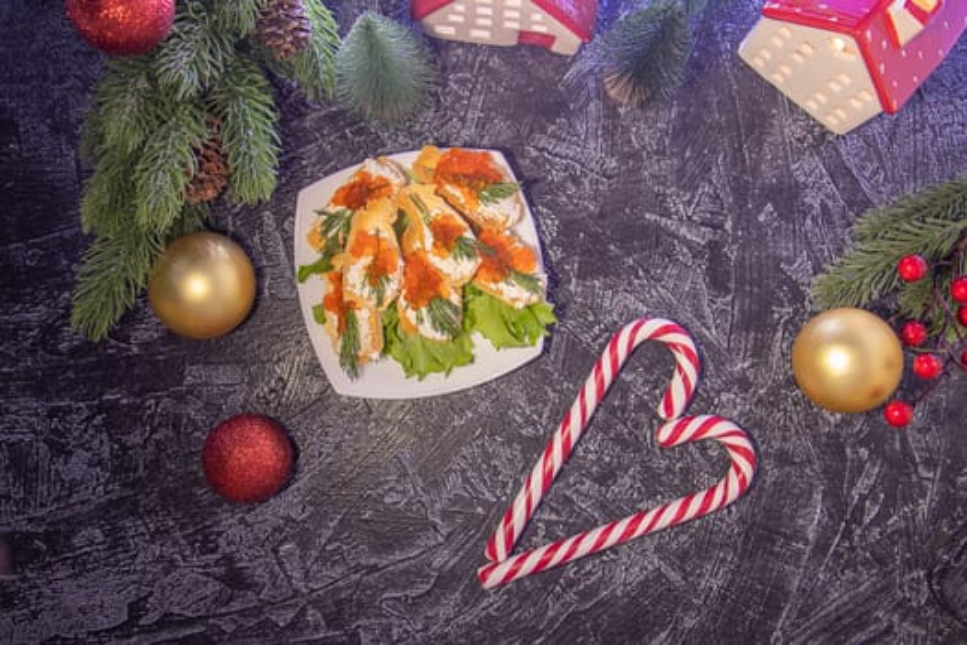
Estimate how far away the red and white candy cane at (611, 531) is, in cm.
71.2
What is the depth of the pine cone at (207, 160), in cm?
66.6
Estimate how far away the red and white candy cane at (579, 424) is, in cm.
71.6
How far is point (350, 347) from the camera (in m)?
0.69
